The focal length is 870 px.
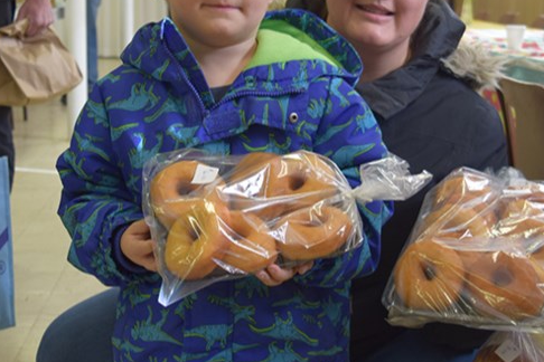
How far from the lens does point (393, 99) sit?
1.43m

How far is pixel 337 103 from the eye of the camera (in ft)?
3.78

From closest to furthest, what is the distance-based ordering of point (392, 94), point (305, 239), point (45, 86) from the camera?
1. point (305, 239)
2. point (392, 94)
3. point (45, 86)

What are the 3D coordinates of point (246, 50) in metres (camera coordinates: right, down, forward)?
(-0.04, -0.18, 1.22)

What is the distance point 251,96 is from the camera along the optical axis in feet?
3.68

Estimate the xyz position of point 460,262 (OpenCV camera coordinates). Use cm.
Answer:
(23, 10, 106)

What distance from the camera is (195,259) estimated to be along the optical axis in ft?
3.10

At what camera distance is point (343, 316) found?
121 centimetres

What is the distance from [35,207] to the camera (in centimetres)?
403

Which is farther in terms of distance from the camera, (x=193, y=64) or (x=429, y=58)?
(x=429, y=58)

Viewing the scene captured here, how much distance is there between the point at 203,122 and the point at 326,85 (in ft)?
0.56

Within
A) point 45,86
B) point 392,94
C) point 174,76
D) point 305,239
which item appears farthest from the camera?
point 45,86

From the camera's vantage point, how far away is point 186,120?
1147mm

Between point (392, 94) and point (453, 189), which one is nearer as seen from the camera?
point (453, 189)

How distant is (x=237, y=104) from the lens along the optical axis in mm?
1125

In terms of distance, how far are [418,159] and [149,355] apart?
0.56 meters

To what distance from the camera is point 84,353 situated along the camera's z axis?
149cm

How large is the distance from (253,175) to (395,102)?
0.50 m

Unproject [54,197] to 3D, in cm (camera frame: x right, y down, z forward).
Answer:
(-105, 8, 424)

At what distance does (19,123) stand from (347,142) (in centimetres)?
558

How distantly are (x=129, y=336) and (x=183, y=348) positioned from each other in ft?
0.28

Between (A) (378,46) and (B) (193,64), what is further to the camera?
(A) (378,46)

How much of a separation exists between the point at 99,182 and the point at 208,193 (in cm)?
26
